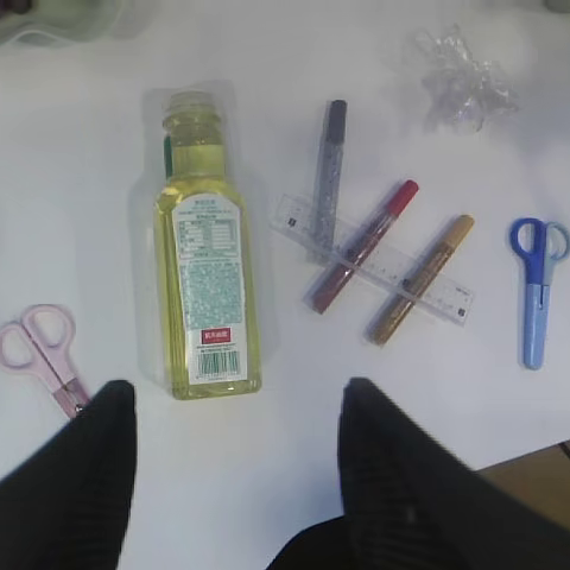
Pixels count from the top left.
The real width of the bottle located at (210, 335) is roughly 6.0 cm.
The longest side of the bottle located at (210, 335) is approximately 20.1 cm.
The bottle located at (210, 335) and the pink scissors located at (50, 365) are 11.7 cm apart.
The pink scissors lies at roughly 39.4 cm from the camera.
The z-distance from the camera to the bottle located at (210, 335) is 35.9 cm.
